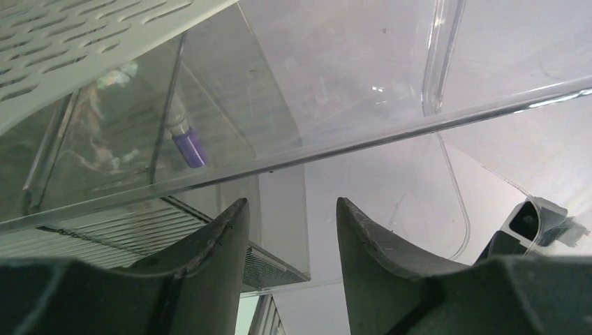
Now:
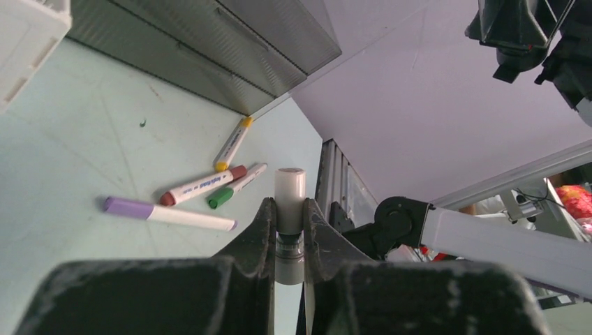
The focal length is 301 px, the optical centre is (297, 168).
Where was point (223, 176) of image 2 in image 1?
out of view
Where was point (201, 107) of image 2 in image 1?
hidden
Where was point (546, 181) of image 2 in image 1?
out of view
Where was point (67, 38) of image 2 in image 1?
out of view
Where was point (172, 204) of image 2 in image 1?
out of view
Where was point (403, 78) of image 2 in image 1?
hidden
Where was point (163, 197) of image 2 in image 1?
out of view
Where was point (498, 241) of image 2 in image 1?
out of view
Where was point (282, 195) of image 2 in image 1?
moved
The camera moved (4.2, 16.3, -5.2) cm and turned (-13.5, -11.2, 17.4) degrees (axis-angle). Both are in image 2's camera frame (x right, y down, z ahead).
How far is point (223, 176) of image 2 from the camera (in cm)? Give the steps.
In image 1: out of view, so can't triangulate
Estimated depth ≈ 31.0 cm
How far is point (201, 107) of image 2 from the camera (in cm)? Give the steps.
In image 1: hidden, so can't triangulate
Estimated depth ≈ 34.8 cm
